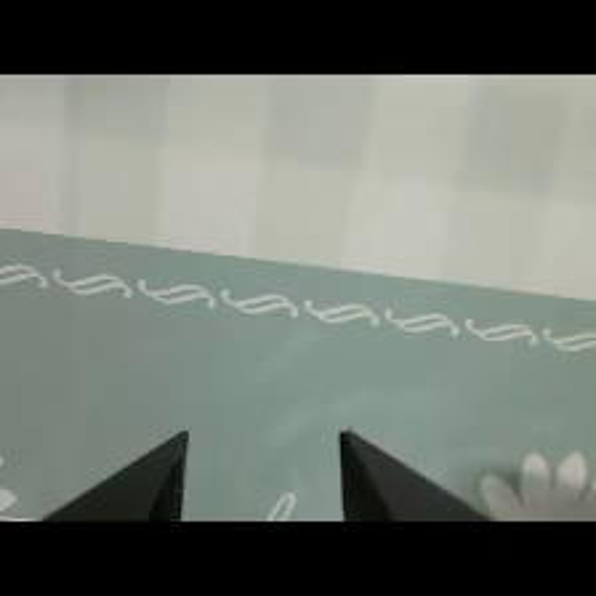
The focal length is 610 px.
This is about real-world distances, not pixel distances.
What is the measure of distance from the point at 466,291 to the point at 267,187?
0.10 metres

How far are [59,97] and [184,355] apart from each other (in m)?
0.12

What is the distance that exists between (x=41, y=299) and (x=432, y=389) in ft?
0.60

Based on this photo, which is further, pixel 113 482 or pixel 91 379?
pixel 91 379

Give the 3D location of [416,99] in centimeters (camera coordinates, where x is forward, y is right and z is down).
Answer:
(25.7, 6.6, -9.8)

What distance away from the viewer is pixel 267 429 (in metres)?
0.28

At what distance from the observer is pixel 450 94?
257mm

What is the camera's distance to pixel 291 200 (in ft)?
0.87

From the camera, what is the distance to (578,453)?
29.1 centimetres

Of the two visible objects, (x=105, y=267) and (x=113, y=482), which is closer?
(x=113, y=482)

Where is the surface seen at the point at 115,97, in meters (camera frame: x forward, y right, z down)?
(0.253, -0.059, -0.097)

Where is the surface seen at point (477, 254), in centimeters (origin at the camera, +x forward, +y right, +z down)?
(27.3, 9.8, -3.4)

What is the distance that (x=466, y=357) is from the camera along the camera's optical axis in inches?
11.07

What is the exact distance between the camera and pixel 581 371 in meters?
0.28

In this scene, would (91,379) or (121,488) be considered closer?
(121,488)

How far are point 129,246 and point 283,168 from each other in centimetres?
7.5

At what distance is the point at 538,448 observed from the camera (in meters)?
0.29

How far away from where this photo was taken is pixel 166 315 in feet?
0.89

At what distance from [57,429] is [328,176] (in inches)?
6.59

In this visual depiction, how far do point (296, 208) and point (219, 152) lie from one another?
0.133 feet

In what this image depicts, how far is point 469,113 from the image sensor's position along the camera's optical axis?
25.9 centimetres
